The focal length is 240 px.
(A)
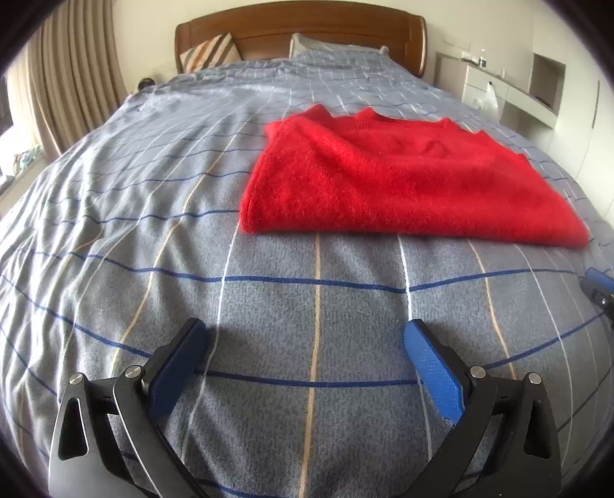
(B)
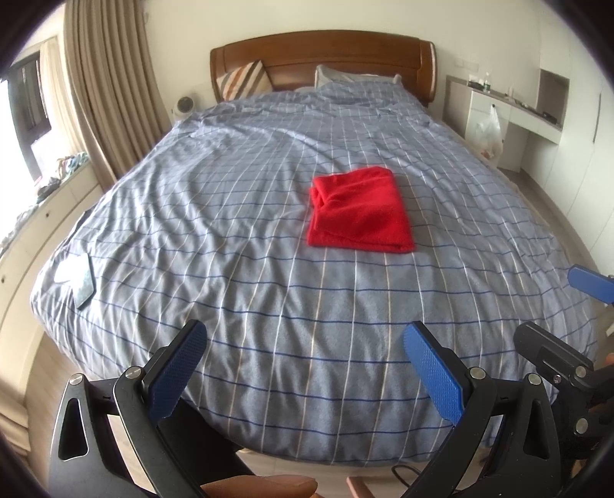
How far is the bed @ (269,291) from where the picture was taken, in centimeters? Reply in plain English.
The bed @ (269,291) sits about 33.8 cm away.
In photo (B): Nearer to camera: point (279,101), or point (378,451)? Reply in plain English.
It looks like point (378,451) is nearer.
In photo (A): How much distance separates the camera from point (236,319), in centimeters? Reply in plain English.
9.7 cm, roughly.
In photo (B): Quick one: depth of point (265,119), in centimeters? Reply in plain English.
The camera is 101.0 cm from point (265,119).
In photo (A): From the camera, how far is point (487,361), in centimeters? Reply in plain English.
The depth is 7.3 cm.
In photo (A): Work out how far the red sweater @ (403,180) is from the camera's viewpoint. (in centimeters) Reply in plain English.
It's 13.7 cm away.
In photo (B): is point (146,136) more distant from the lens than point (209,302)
yes
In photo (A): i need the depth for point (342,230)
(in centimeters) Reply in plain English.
It's roughly 12.7 cm from the lens.
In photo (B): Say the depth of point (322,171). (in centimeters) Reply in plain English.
Around 58.3 cm.
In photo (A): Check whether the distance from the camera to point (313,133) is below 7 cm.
no
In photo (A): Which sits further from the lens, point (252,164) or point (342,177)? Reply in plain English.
Point (252,164) is deeper.
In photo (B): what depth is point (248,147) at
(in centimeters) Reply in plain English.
76.7 cm from the camera.
